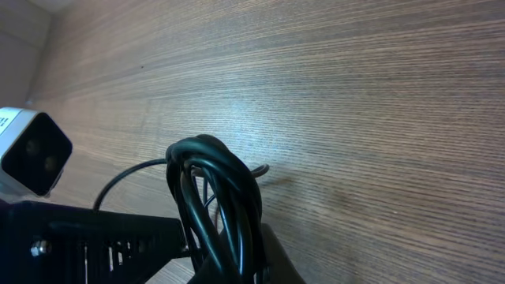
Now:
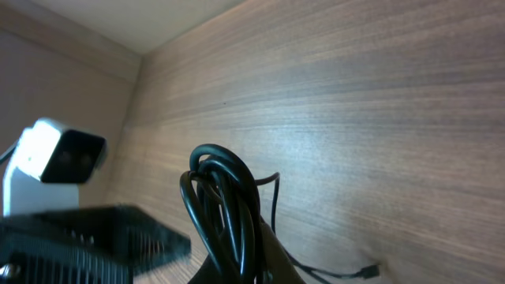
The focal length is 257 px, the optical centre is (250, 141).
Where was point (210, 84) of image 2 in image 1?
[127, 45]
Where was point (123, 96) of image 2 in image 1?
[25, 63]
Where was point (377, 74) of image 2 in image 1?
[321, 21]
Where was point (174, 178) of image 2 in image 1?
[81, 162]
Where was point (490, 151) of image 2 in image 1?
[456, 112]
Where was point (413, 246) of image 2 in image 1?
[359, 240]
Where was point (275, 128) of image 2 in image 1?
[199, 94]
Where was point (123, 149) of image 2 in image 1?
hidden
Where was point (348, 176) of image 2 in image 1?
[282, 151]
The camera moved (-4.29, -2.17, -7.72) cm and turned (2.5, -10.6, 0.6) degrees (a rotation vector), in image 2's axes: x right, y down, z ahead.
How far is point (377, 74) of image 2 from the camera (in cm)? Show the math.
Match in image 1: (321, 21)
Lens distortion: small
With the camera's turn undone = (321, 21) rotated by (-2.5, 10.6, -0.6) degrees = (372, 25)
Parallax in y = 25 - 74 = -49 px
Pixels from centre = 25 - 141 = -116 px
Depth = (focal length × move down - pixels from centre × move ahead) / parallax = (257 × (-2.17) - (-116) × (-7.72)) / (-49) = (-557.69 - 895.52) / (-49) = -1453.21 / (-49) = 29.7 cm
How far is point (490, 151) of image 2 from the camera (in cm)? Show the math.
Match in image 1: (456, 112)
Lens distortion: small
With the camera's turn undone = (456, 112) rotated by (-2.5, 10.6, -0.6) degrees = (547, 116)
Parallax in x = 547 - 490 = 57 px
Pixels from centre = 547 - 250 = 297 px
Depth = (focal length × move right - pixels from centre × move ahead) / parallax = (257 × (-4.29) - 297 × (-7.72)) / 57 = (-1102.53 - (-2292.84)) / 57 = 1190.31 / 57 = 20.9 cm
